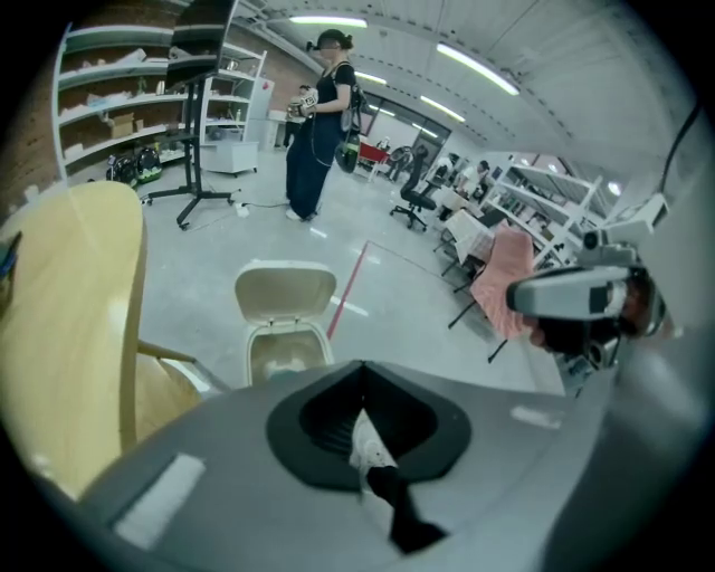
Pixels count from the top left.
**Question:** Depth to the bin seen at (285, 335), please. Use inches.
**Answer:** 17.2

**Question:** Find the distance between the person seen at (318, 123) and the camera. Use inches.
**Answer:** 37.0

**Question:** More than 90 inches between the camera and the surface at (385, 177)? Yes or no?
**Answer:** Yes

**Question:** From the camera, how far is the surface at (287, 308), in inches?
**Answer:** 14.3

**Question:** How far back from the lens is the surface at (353, 288), in inches?
**Answer:** 45.2

**Question:** What distance is the surface at (315, 251) from the camera at, in inches?
**Answer:** 49.6

